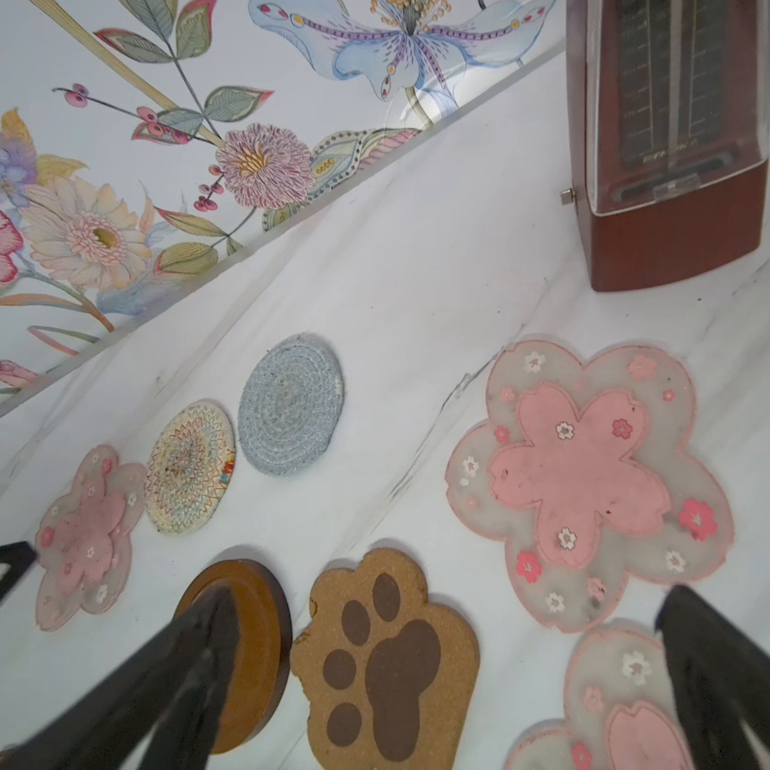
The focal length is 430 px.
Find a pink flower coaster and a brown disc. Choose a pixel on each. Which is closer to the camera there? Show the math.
Pink flower coaster: at (577, 479), depth ≈ 24.6 cm
Brown disc: at (261, 659), depth ≈ 28.5 cm
Comparison: 24.6 < 28.5
Answer: pink flower coaster
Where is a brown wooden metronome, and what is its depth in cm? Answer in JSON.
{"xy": [667, 62], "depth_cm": 16.9}
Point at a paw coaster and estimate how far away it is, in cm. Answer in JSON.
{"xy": [385, 653], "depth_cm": 25.8}
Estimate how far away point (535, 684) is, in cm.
22.6
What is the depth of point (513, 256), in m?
0.309
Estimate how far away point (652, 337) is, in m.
0.254
